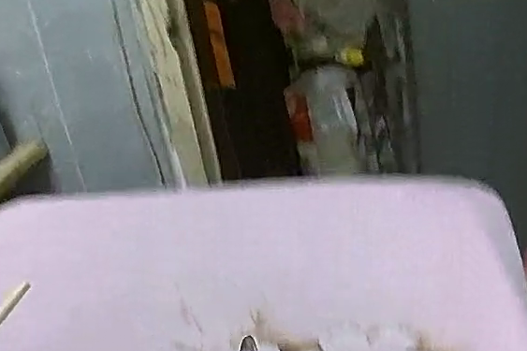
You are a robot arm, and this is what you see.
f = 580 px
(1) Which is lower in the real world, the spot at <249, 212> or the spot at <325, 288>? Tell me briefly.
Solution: The spot at <325, 288> is lower.
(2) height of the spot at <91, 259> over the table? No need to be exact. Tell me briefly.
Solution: Its height is 2 centimetres.
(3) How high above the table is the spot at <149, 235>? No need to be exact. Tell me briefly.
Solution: It's 2 centimetres up.
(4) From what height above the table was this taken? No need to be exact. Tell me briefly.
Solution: The camera is at 26 centimetres.
